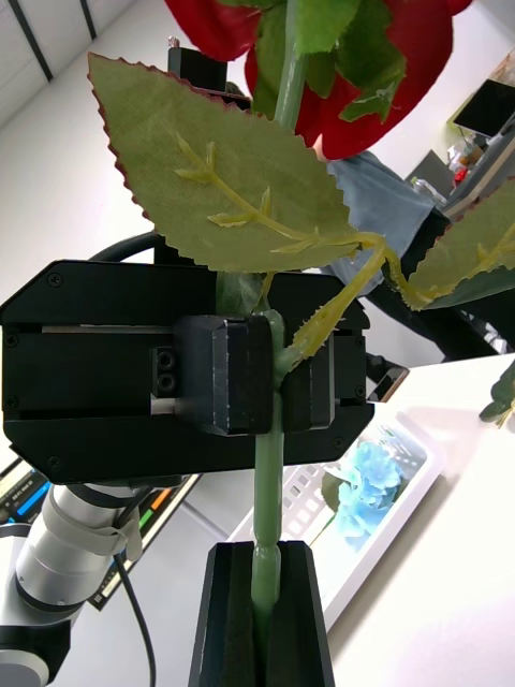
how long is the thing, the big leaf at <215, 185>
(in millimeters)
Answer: 48 millimetres
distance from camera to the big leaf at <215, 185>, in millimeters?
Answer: 77 millimetres
